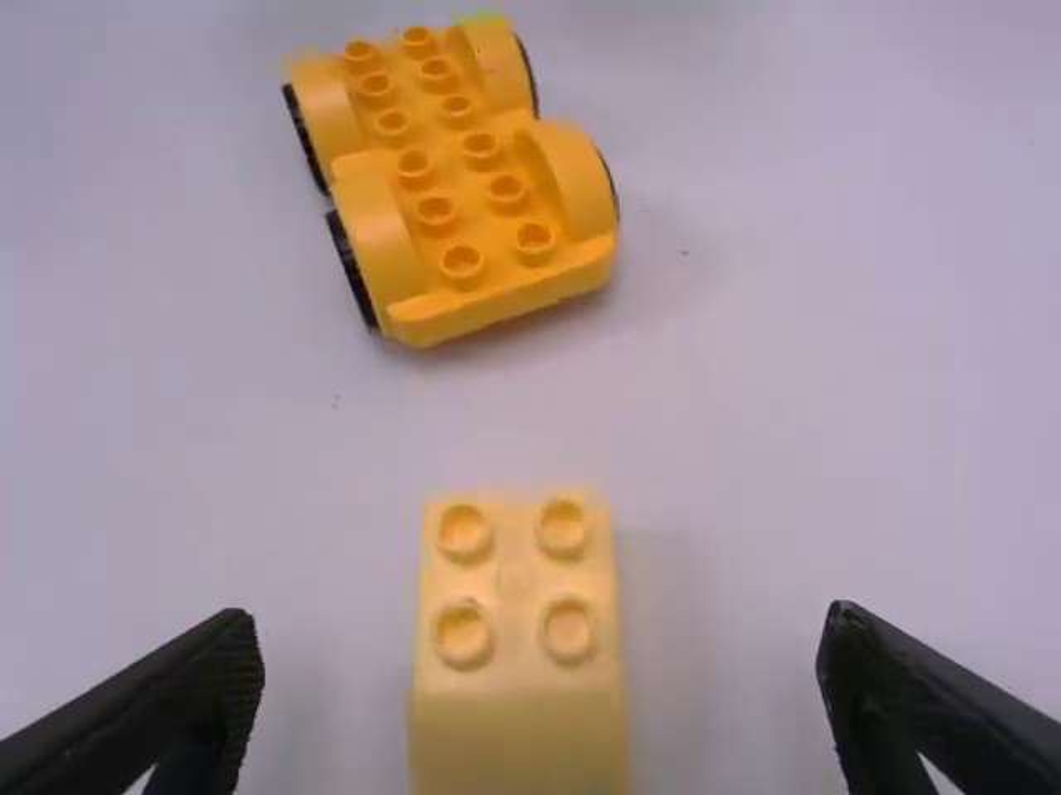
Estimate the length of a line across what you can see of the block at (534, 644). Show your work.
Real span ≈ 2.9 cm
Edges: (415, 647), (619, 643)
Apparent span = √((619 - 415)² + (647 - 643)²) = 204 px
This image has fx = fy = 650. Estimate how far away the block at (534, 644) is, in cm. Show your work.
Depth = focal length · real span / apparent span = 650 · 2.9 / 204 = 9.2 cm
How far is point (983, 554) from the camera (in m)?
0.125
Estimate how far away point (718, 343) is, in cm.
15.1
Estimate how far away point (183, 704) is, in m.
0.076
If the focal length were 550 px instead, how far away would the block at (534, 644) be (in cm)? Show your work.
Depth = focal length · real span / apparent span = 550 · 2.9 / 204 = 7.8 cm
